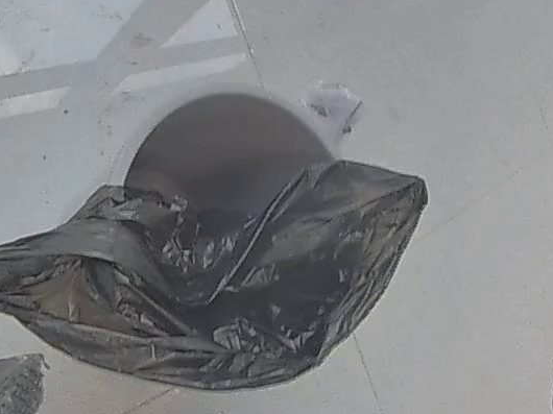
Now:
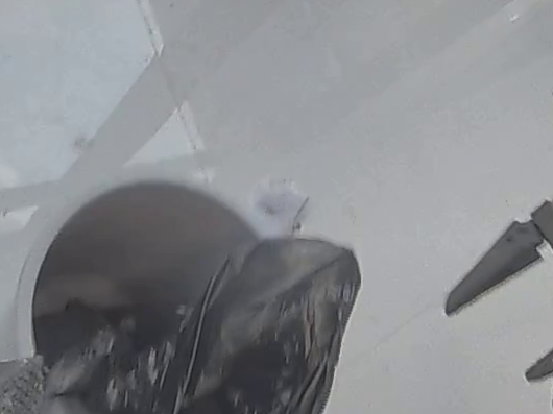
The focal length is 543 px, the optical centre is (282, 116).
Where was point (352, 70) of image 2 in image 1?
out of view
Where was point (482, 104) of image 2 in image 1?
[522, 6]
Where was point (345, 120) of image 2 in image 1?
[389, 16]
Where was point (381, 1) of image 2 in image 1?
out of view
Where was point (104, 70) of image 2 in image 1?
out of view
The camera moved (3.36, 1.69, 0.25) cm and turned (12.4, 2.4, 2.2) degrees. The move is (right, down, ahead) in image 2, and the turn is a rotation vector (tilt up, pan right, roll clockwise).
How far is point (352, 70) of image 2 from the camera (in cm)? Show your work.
Same point in image 1: out of view, so can't triangulate
Estimated depth ≈ 111.0 cm
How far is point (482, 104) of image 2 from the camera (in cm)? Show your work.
Same point in image 1: (522, 6)
Lens distortion: too large to triangulate
Estimated depth ≈ 147.5 cm
